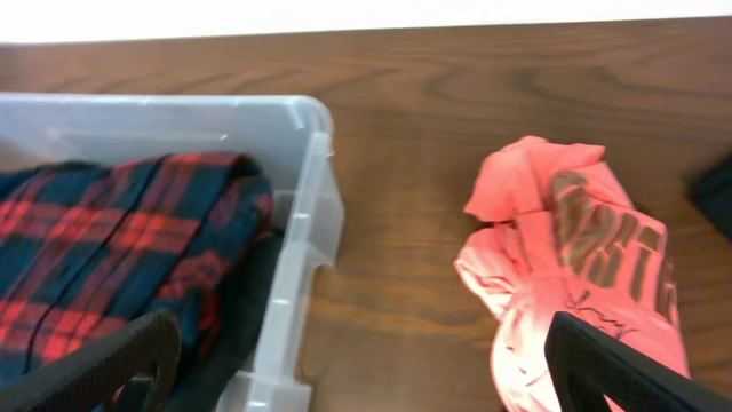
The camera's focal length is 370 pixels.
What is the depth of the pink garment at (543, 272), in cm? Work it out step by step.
True size ≈ 14.7 cm
Endpoints: (472, 292), (665, 240)
Size in the image = √((665 − 472)² + (292 − 240)²) = 200 px
Depth = focal length × true size ÷ size in the image = 370 × 14.7 ÷ 200 = 27.2 cm
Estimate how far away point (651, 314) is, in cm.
25.1
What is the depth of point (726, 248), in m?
0.29
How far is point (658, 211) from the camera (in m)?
0.31
